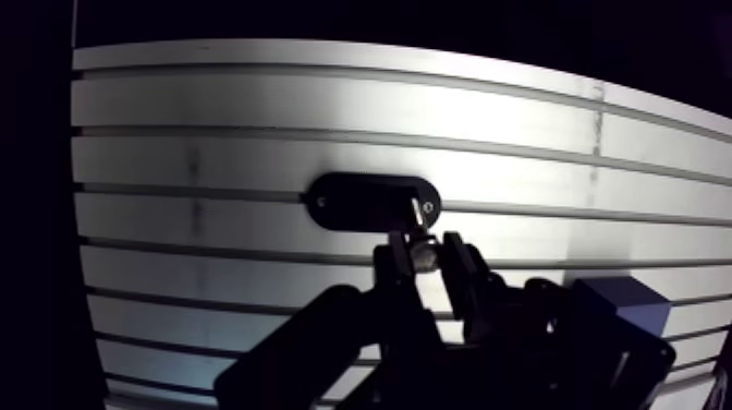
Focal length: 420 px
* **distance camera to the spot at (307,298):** 34.6 cm
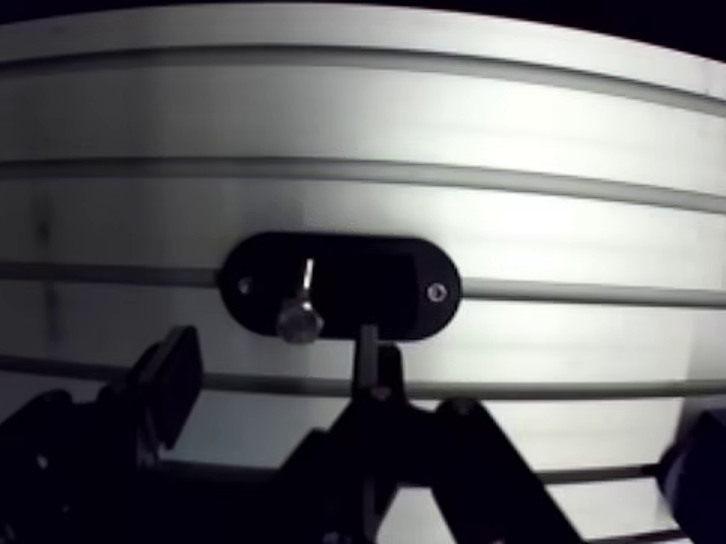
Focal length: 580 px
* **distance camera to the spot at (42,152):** 23.9 cm
